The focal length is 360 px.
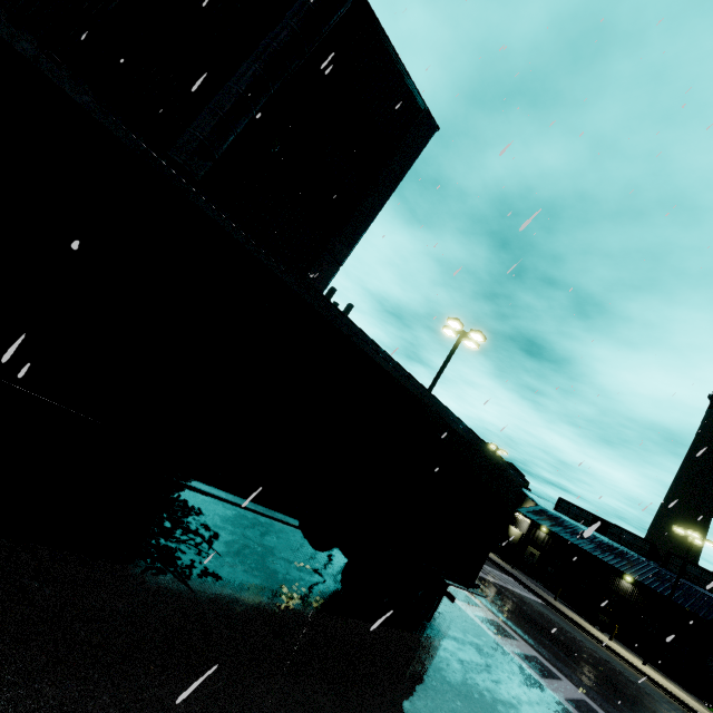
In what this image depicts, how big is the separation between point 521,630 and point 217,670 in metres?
14.4

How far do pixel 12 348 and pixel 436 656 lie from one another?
27.1ft

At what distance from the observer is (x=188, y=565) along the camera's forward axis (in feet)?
15.8

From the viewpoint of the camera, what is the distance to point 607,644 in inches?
909

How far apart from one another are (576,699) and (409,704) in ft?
27.3

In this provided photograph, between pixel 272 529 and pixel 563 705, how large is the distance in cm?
823

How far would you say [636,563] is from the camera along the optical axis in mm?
37469

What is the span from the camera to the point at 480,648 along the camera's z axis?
8734mm

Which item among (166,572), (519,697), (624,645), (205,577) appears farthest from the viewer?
(624,645)

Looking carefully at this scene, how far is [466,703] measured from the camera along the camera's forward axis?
588cm

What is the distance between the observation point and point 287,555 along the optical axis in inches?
277

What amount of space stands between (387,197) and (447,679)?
14409 millimetres

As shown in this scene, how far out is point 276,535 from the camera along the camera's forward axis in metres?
7.62

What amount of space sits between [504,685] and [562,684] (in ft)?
14.4

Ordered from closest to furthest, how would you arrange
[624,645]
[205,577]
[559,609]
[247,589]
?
[205,577] < [247,589] < [559,609] < [624,645]

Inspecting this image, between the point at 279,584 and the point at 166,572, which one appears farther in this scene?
the point at 279,584

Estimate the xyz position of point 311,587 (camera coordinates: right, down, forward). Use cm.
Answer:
(-81, 413, 636)

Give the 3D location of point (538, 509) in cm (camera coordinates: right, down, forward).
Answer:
(2352, 1978, 4603)

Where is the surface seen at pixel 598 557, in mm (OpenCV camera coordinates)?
(24766, 20553, 36438)

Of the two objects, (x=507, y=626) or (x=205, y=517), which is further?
(x=507, y=626)

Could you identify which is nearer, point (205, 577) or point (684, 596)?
point (205, 577)

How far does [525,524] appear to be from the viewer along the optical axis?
46.7 m

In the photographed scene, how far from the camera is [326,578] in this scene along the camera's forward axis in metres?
7.12
